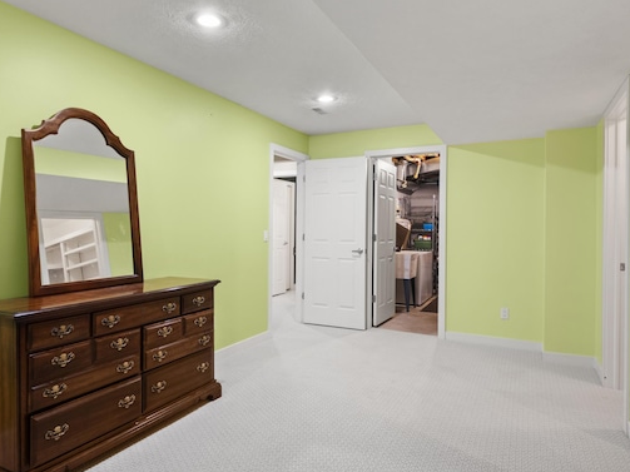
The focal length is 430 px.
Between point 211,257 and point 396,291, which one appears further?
point 396,291

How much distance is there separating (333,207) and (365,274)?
899 millimetres

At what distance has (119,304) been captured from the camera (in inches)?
93.6

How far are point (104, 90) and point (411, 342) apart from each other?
3711 mm

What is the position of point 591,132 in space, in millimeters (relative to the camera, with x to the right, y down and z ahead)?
(2485, -938, 3952)

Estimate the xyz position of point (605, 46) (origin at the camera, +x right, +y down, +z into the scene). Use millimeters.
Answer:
(1501, -980, 2265)

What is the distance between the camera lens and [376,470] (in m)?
2.21

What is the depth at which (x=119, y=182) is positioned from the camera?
2923 millimetres

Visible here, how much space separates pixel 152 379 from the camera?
258 centimetres

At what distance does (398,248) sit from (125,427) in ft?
19.1

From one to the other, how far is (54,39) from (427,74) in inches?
89.2

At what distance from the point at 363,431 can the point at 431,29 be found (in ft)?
7.31

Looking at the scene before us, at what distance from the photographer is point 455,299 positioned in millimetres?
4816

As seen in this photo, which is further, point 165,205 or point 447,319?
point 447,319

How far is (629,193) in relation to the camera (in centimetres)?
261

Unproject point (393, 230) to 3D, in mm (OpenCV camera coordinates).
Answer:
(1102, -74, 6120)

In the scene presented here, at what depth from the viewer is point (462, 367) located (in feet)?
12.7

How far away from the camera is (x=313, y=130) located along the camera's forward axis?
528cm

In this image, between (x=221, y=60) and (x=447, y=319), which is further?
(x=447, y=319)

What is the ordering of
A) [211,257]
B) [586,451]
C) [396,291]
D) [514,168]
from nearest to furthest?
[586,451]
[211,257]
[514,168]
[396,291]

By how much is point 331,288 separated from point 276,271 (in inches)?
107

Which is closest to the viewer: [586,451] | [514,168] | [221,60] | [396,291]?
[586,451]

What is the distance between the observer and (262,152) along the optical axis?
4576 mm
